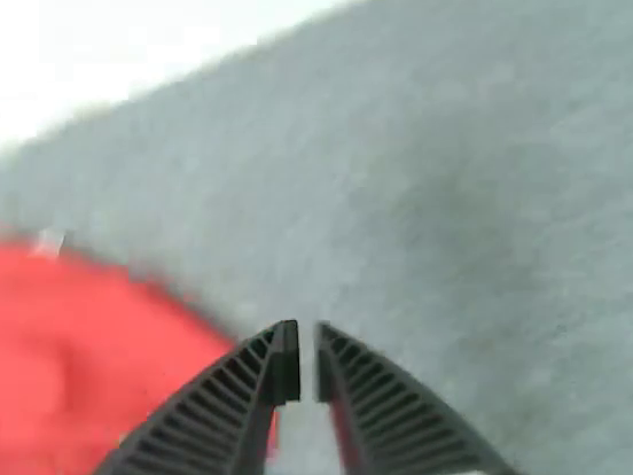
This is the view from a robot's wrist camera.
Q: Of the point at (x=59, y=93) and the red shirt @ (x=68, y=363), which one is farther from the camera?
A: The point at (x=59, y=93), I'd say.
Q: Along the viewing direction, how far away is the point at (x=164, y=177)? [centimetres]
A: Roughly 39.7 cm.
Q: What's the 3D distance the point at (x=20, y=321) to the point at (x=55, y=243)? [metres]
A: About 0.098 m, straight-line.
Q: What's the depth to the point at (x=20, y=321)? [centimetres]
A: Estimated at 30.7 cm.
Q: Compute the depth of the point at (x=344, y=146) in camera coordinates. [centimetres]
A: 37.8 cm.
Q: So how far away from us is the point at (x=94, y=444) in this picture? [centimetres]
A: Depth: 27.5 cm.
